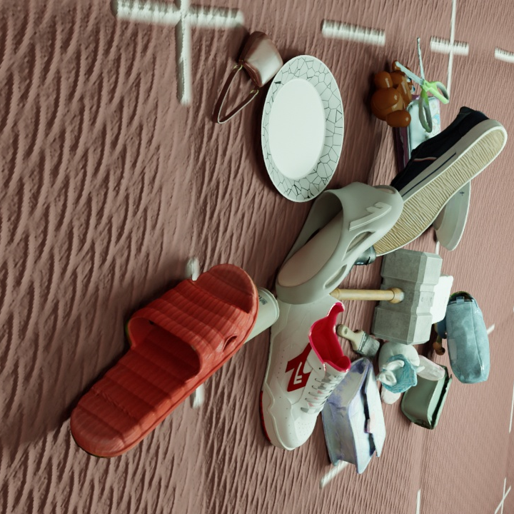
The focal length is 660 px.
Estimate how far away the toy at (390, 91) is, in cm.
104.1
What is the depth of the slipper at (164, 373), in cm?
66.2
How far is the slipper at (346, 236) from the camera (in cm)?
91.3
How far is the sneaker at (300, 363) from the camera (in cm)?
90.7
